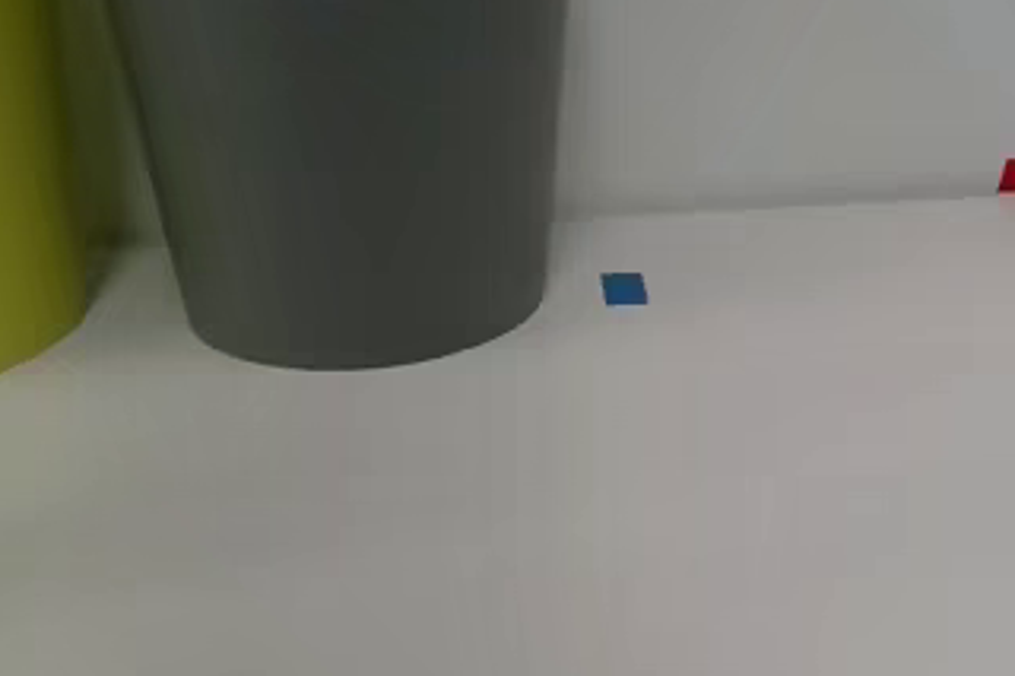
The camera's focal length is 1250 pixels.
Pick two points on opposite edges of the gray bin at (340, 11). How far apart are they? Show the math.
Physical size: about 16.5 cm
Edges: (122, 41), (563, 41)
Size in the image = 563 - 122 = 441 px
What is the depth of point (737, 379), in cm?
47.3
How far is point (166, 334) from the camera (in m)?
0.526
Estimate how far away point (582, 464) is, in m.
0.417
